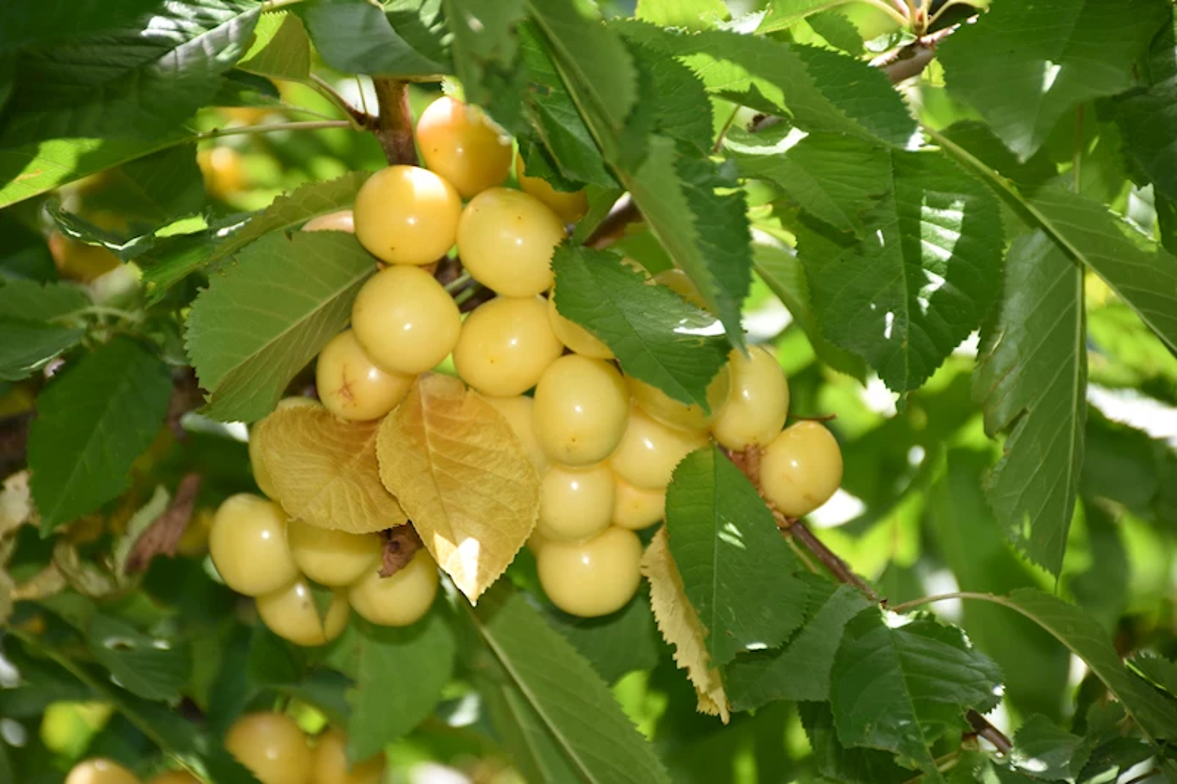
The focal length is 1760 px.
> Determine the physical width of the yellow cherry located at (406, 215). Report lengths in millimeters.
Somewhere near 21mm.
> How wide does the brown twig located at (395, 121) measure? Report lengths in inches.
That'd be about 0.3in.
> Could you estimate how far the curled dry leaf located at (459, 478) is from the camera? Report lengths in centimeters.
Its depth is about 34.8cm.
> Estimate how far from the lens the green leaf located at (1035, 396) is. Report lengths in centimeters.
Approximately 38.0cm.
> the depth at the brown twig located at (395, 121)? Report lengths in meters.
Approximately 0.365m.
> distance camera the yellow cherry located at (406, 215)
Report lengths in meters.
Depth: 0.346m.
